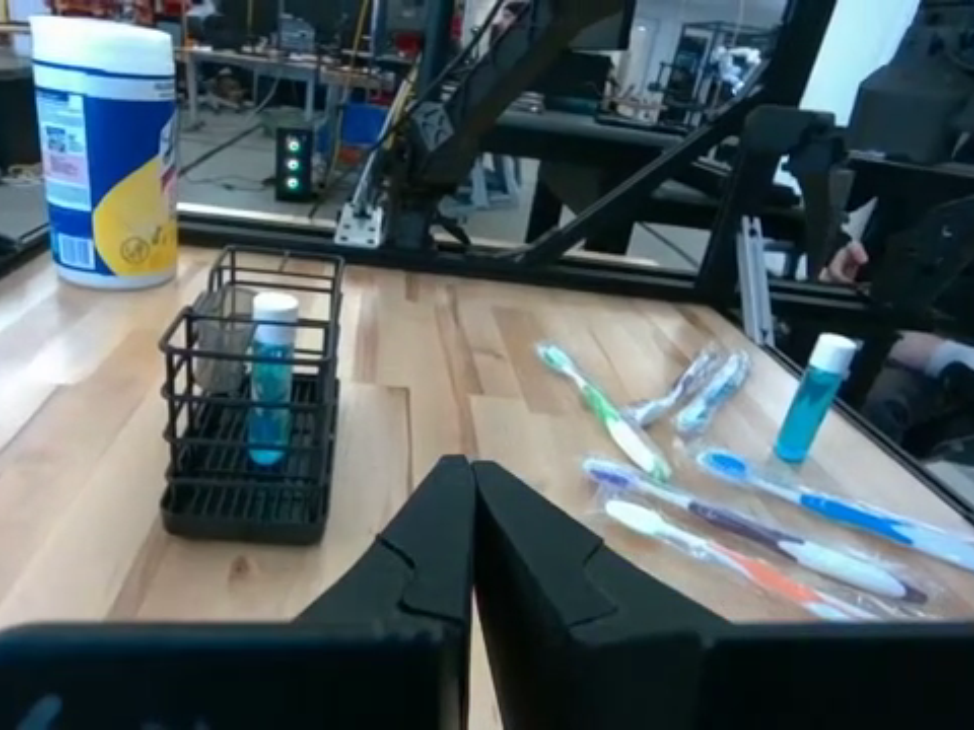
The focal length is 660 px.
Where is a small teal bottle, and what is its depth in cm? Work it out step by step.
Position in the image: (835, 355)
Edge pixels: (784, 461), (840, 337)
Span in pixels = √((840 - 784)² + (461 - 337)²) = 136 px
Actual span ≈ 9.7 cm
Distance = focal length · actual span / span in pixels = 660 · 9.7 / 136 = 47.1 cm
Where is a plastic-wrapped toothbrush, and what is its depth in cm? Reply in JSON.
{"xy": [721, 388], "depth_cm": 55.2}
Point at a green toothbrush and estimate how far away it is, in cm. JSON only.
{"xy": [628, 432], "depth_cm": 46.5}
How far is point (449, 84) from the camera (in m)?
0.679
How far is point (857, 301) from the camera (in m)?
0.763
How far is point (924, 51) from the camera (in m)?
0.380
